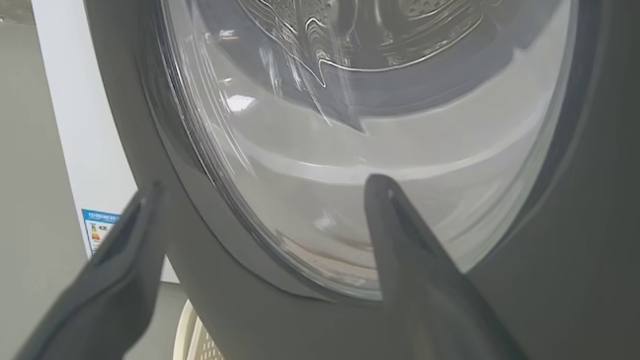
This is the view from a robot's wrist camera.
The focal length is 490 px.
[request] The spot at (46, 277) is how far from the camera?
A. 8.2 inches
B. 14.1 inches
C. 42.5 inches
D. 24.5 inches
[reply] D
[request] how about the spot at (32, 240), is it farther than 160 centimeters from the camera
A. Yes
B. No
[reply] B
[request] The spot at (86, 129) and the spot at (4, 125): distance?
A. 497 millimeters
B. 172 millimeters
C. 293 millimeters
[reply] A
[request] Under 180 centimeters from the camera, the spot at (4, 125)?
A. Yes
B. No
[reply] A
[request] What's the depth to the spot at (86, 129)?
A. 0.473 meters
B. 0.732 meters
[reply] A
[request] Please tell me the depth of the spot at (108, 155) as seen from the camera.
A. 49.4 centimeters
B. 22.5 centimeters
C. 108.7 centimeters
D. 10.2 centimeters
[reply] A
